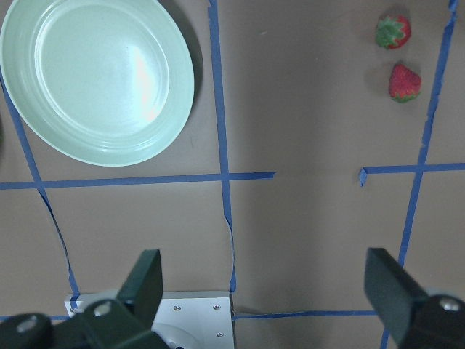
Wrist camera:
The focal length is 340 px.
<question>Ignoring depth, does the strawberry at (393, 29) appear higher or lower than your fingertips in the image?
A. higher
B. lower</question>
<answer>A</answer>
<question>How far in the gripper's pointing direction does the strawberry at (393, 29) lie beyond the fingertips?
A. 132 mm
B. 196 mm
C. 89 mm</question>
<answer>B</answer>
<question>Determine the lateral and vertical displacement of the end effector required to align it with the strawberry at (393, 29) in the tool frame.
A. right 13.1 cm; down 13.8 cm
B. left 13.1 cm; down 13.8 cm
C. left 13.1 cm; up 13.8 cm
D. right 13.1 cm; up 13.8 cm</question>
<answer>D</answer>
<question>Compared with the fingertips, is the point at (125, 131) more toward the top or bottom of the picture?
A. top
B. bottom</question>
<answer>A</answer>
